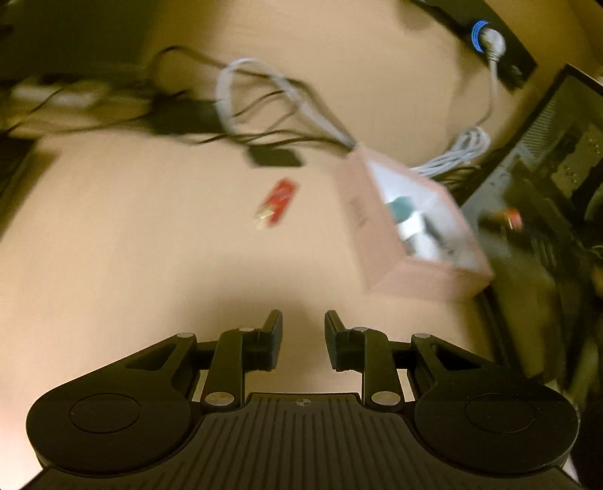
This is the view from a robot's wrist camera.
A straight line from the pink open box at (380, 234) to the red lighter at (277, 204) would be 11.9 cm long.
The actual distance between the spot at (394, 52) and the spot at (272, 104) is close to 20.7 cm.
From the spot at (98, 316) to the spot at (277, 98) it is 37.0 cm.
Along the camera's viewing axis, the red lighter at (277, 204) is 31.3 cm out.
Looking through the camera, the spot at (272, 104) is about 38.9 cm away.
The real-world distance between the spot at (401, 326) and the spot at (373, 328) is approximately 4.1 cm.
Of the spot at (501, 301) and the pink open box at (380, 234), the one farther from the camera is the spot at (501, 301).
